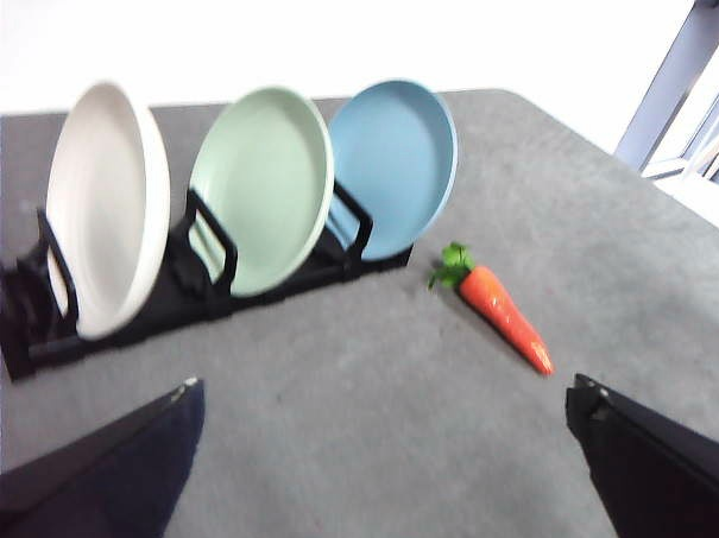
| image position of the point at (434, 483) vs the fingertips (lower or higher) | lower |
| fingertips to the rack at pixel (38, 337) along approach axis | 28.6 cm |
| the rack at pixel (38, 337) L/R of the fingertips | left |
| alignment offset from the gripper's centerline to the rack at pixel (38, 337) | left: 28.1 cm / down: 12.0 cm |
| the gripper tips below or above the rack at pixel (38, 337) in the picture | below |
